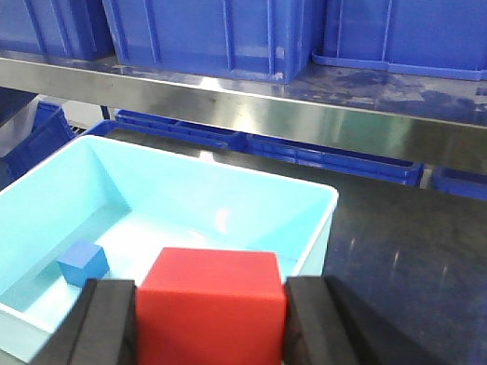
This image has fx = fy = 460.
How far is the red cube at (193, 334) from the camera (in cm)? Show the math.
Real size ≈ 3.2 cm
Endpoints: (139, 334), (282, 334)
Size in pixels = 282 − 139 = 143 px
Depth = focal length × real size ÷ size in pixels = 460 × 3.2 ÷ 143 = 10.3 cm
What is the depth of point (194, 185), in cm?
50.4
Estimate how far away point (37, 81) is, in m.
0.816
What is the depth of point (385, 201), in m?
0.564
